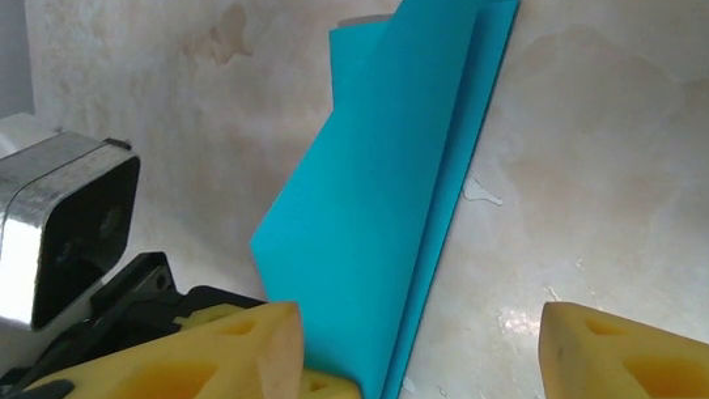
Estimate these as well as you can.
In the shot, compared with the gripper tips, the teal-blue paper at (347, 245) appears higher.
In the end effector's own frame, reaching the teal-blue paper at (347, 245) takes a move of 2.1 centimeters to the left, 2.0 centimeters down and 5.0 centimeters forward.
